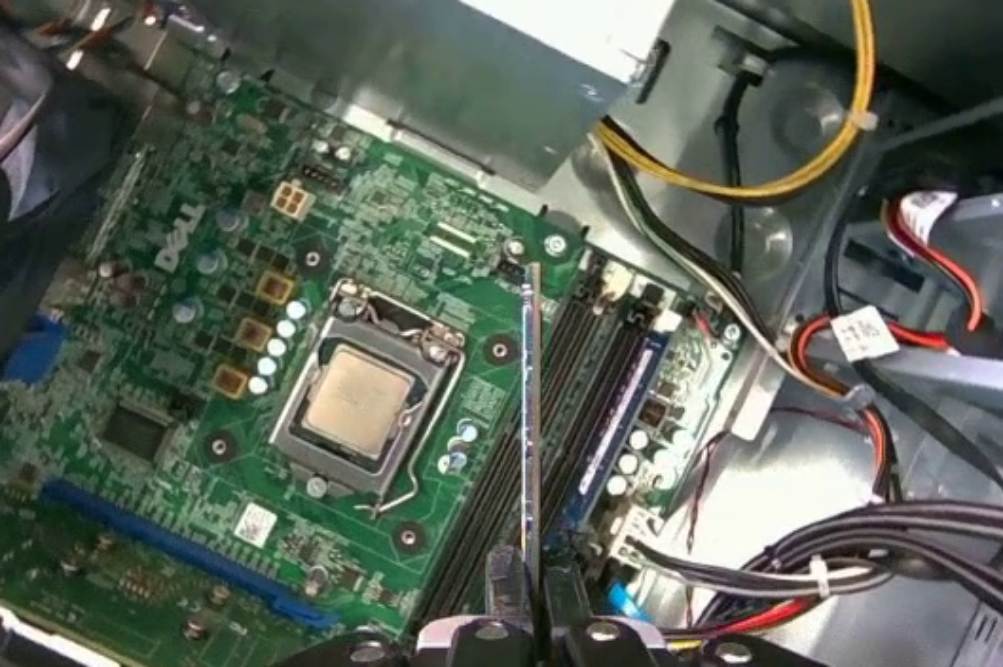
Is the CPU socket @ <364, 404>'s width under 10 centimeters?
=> yes
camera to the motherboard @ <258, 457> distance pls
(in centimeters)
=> Close to 26.9 centimeters.
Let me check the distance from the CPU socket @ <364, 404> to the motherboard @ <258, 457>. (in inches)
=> That's roughly 1.7 inches.
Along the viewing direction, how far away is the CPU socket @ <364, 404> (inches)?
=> Somewhere near 10.4 inches.
